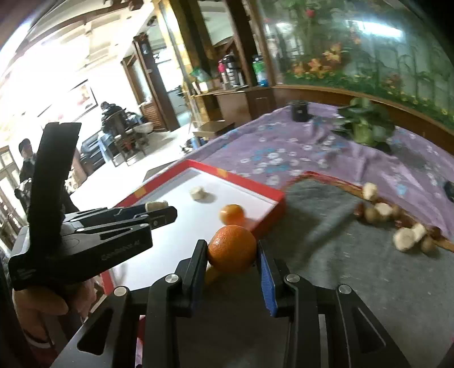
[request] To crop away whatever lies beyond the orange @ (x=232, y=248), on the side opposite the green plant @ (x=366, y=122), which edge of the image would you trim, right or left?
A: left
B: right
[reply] A
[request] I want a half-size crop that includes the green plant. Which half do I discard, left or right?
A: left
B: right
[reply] A
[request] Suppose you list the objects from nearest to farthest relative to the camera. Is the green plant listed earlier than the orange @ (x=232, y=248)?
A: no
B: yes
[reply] A
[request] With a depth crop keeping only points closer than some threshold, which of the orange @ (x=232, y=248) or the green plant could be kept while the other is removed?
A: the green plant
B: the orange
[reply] B
